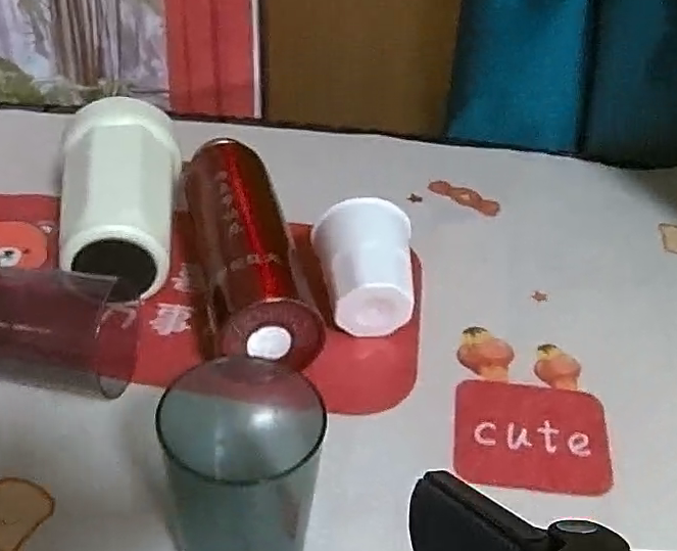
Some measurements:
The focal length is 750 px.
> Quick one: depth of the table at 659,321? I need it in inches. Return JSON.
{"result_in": 20.0}
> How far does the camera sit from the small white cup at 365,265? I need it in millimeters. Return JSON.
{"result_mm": 454}
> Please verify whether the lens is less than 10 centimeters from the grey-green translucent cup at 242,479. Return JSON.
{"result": false}
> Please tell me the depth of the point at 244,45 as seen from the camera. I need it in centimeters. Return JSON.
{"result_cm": 87.6}
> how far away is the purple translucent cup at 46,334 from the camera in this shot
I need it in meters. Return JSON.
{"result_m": 0.384}
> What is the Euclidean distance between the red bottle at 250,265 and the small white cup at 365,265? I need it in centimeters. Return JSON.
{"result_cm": 7.0}
